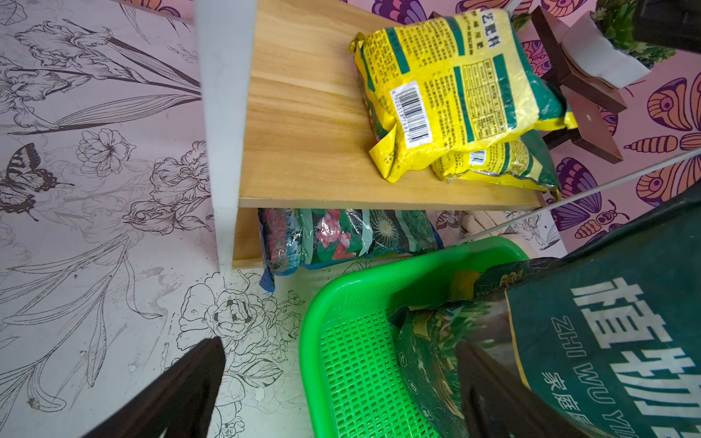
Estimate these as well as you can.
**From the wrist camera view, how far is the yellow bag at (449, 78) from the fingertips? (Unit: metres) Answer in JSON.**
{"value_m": 0.161}

